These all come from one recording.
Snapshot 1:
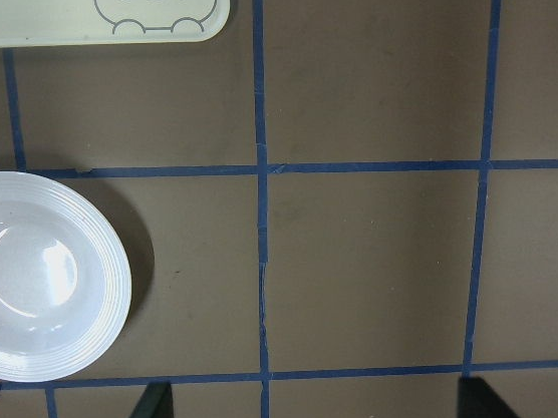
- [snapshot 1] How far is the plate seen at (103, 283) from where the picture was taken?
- roughly 47.8 centimetres
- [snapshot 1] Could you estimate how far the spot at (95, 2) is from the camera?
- roughly 44.9 centimetres
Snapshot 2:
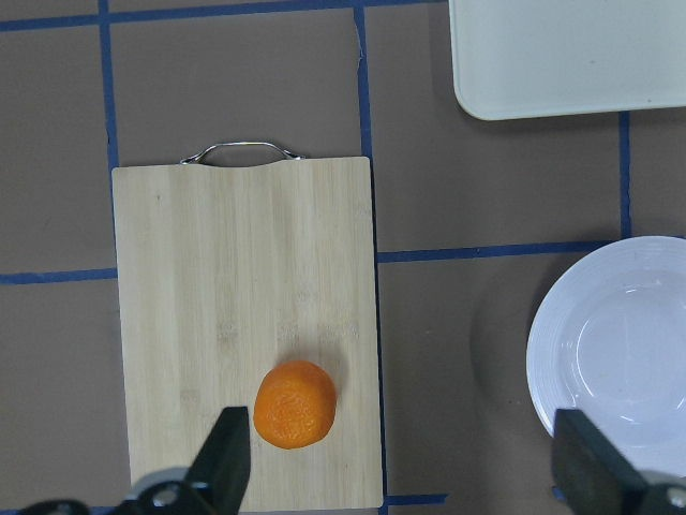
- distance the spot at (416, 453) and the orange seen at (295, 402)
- roughly 15.2 centimetres
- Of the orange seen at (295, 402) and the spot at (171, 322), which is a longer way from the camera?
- the spot at (171, 322)
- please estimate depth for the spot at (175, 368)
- roughly 47.4 centimetres
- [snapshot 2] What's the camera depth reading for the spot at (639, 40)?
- roughly 45.6 centimetres
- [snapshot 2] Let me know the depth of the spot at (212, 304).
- roughly 46.9 centimetres
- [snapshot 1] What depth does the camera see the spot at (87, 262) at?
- roughly 48.2 centimetres
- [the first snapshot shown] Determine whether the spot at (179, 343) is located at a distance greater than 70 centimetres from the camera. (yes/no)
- no
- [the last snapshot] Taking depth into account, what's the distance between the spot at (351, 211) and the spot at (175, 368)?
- roughly 22.3 centimetres
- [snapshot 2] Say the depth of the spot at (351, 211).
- roughly 46.2 centimetres
